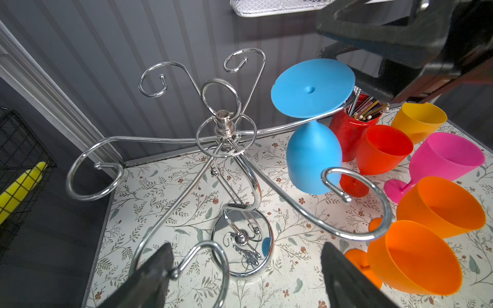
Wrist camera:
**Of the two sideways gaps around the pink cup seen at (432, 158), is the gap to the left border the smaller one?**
no

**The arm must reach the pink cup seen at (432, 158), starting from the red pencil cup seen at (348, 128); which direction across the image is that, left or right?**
right

